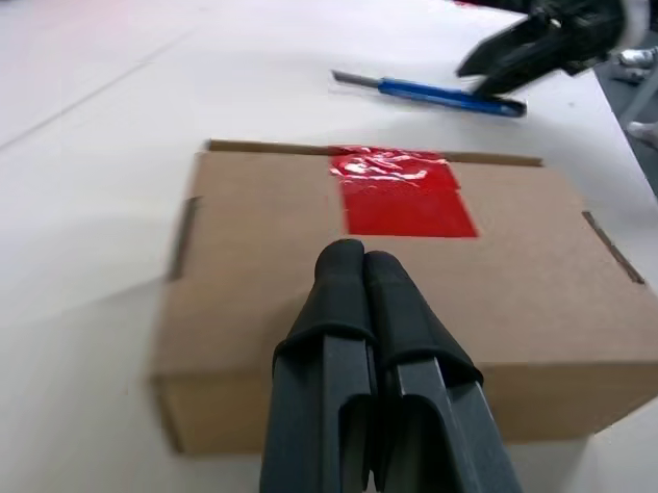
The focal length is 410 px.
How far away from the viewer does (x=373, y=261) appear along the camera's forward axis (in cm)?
9.5

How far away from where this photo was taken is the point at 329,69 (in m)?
0.359

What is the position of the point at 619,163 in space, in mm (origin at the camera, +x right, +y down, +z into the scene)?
(205, -58, 285)

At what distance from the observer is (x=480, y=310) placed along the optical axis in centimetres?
10.9

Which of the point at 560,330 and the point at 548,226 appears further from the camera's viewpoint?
the point at 548,226

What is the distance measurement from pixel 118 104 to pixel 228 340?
0.262 meters

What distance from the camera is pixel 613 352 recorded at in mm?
103

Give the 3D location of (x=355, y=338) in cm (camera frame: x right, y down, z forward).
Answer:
(0.4, 1.4, 6.4)

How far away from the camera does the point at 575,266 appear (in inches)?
4.91

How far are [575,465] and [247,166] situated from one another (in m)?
0.154

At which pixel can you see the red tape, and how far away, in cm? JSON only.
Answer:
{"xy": [403, 199], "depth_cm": 14.2}

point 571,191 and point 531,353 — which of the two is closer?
point 531,353

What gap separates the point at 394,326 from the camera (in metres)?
0.067

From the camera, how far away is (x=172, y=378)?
0.296ft

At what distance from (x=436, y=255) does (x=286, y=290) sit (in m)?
0.047

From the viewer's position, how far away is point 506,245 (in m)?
0.129

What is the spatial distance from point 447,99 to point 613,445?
26.2 centimetres

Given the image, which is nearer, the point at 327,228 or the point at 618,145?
the point at 327,228
